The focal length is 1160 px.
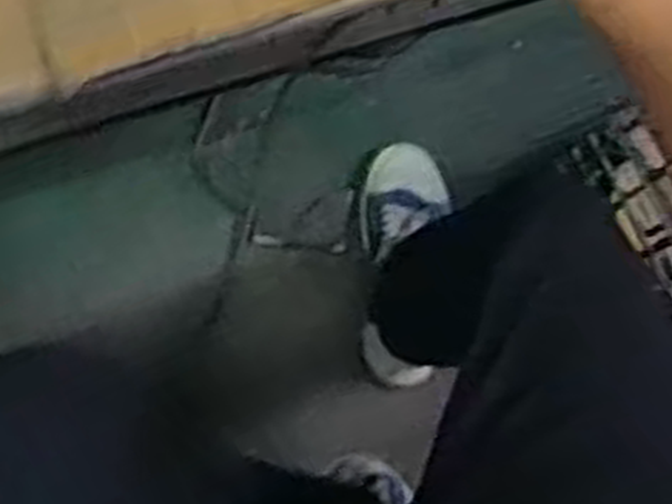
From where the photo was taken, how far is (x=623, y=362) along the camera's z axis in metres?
0.831

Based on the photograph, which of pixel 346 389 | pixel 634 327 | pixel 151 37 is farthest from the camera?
pixel 346 389

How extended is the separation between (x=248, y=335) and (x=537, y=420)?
0.542m

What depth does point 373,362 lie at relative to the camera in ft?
4.210

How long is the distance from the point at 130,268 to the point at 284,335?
19.0 centimetres

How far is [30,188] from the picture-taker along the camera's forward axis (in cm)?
127.5

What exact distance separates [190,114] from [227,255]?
166 millimetres

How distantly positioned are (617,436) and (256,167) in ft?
1.836

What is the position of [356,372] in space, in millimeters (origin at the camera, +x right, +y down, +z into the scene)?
(23, 135, 1332)

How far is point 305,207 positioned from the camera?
4.176ft

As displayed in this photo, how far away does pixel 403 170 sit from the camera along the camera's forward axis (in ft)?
4.162

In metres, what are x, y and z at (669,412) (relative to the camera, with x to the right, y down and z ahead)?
(0.236, 0.113, 0.834)

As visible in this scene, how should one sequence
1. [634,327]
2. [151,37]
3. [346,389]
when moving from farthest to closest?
[346,389], [634,327], [151,37]

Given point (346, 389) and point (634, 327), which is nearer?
point (634, 327)

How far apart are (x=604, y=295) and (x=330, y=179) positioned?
1.576ft

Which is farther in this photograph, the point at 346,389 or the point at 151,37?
the point at 346,389

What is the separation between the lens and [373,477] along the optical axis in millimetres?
1075

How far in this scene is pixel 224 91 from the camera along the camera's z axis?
1227 mm

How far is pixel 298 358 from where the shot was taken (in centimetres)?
133.6

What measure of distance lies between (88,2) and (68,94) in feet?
0.159

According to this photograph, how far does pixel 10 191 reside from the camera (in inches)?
50.09

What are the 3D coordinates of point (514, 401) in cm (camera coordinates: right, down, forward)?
(12.8, 10.7, 85.2)
